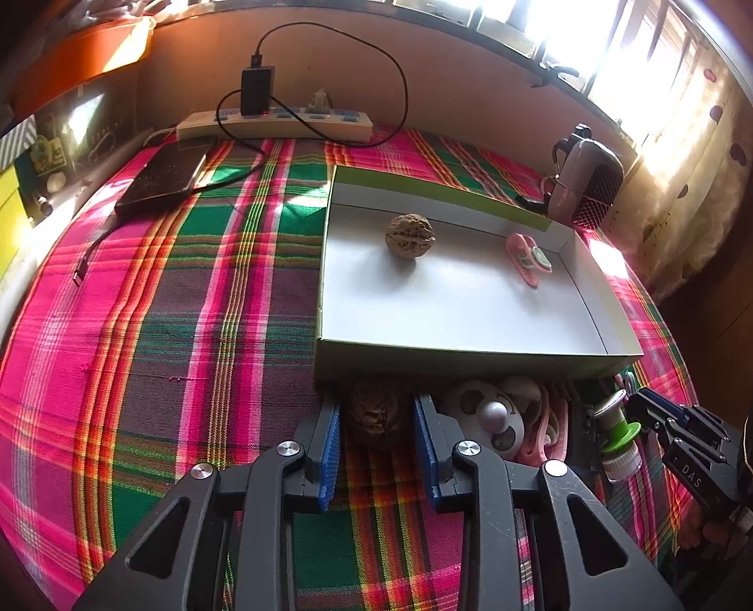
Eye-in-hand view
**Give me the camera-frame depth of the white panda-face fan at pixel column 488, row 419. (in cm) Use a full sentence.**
Seen from the camera, the white panda-face fan at pixel column 488, row 419 lies at a depth of 11.3 centimeters.

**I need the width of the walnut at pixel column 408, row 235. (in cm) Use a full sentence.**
The estimated width of the walnut at pixel column 408, row 235 is 3.1 centimeters.

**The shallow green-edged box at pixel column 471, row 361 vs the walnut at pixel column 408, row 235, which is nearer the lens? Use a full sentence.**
Of the shallow green-edged box at pixel column 471, row 361 and the walnut at pixel column 408, row 235, the one in front from the camera's view is the shallow green-edged box.

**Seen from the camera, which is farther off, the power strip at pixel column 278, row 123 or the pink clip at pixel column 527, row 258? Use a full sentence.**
From the camera's viewpoint, the farther of the power strip at pixel column 278, row 123 and the pink clip at pixel column 527, row 258 is the power strip.

